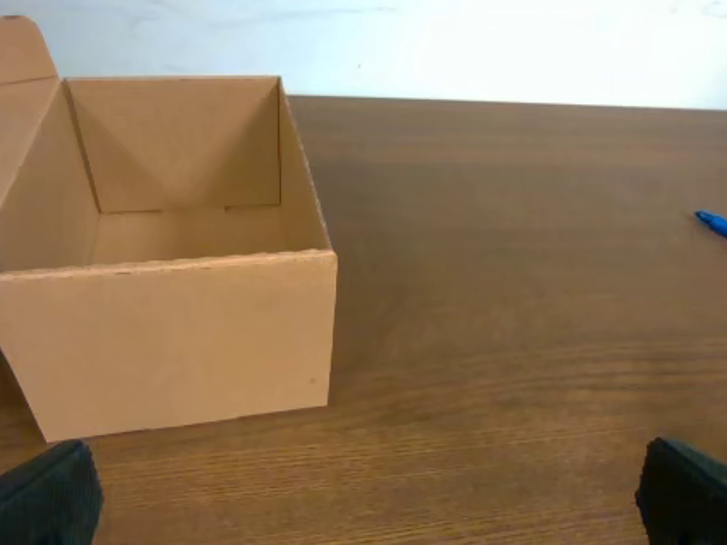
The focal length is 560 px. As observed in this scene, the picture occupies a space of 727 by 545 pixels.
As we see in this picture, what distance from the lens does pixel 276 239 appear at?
0.398 meters

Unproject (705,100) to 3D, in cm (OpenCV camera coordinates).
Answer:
(43.6, -22.0, 69.2)

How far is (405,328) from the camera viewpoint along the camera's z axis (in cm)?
34.3

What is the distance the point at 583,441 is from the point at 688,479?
0.752 ft

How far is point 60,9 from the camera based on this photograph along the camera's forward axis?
20.28 inches

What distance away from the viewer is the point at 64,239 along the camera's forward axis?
0.313 metres

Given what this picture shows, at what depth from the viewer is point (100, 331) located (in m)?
0.223

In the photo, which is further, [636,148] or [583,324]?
[636,148]

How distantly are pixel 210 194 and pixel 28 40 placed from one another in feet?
0.460

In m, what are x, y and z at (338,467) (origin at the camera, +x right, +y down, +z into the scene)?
(-0.012, 0.093, 0.267)

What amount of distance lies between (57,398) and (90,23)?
0.425m

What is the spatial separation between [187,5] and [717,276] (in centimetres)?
52.2

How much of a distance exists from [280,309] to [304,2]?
419mm

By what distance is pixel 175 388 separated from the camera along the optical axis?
254 millimetres

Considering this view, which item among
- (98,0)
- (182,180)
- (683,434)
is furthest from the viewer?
(98,0)

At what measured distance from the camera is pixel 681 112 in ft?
2.251

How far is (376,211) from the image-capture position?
0.441 m

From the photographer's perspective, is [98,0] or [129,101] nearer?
[129,101]

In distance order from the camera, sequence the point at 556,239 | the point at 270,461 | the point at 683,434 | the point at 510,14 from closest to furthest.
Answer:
the point at 270,461
the point at 683,434
the point at 556,239
the point at 510,14

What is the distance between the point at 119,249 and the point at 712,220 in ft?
1.563

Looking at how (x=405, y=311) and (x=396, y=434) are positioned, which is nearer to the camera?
(x=396, y=434)

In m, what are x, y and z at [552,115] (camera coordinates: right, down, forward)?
(0.216, -0.179, 0.628)

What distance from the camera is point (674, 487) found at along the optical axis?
0.085 metres
